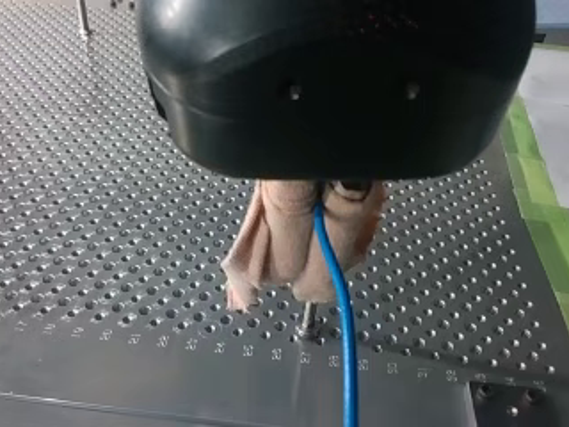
From the lens, the post at (304, 322) is about 37.8 cm away.
The distance of point (555, 340) from the post at (304, 322) is about 18.6 cm.
The image puts point (427, 354) at a depth of 37.9 cm.
